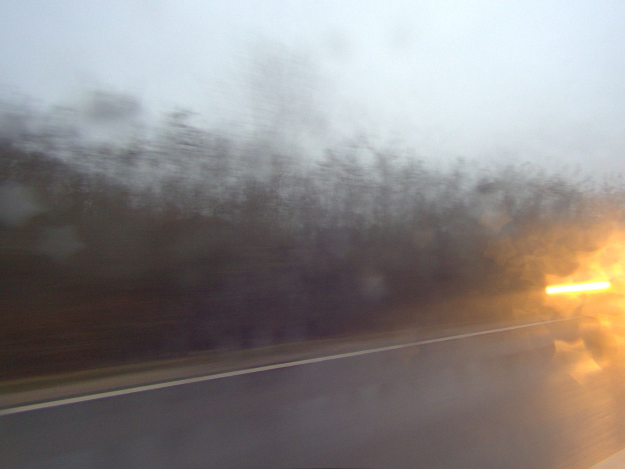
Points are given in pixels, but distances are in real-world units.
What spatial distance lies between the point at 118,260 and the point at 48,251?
124 centimetres

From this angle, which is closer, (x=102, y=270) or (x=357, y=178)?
(x=102, y=270)

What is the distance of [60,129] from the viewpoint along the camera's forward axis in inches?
694

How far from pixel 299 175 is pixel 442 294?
5901 mm

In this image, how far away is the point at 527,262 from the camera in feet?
49.8

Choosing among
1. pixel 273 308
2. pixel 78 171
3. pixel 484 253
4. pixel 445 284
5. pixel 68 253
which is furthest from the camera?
pixel 78 171

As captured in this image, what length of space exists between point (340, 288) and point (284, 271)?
171 cm

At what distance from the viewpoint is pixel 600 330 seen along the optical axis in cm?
696

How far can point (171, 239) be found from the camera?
35.1ft

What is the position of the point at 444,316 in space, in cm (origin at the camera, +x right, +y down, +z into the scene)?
(424, 252, 1211)

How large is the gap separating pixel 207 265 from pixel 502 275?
1121cm

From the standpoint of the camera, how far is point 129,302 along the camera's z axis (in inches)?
326

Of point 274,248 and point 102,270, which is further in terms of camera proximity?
point 274,248

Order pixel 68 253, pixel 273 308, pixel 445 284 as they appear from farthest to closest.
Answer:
pixel 445 284 → pixel 273 308 → pixel 68 253

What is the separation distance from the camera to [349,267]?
36.8 ft

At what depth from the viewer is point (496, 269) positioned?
1409 centimetres

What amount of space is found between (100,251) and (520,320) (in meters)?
9.09

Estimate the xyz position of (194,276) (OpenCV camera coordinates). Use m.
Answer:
(-2.69, 0.92, 8.97)

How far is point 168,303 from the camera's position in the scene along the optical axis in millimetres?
8426

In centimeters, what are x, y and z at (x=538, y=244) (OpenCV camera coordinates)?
(971, 40, 1605)

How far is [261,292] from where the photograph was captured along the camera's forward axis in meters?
9.73

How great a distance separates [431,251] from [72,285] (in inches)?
408

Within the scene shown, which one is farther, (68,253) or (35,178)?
(35,178)
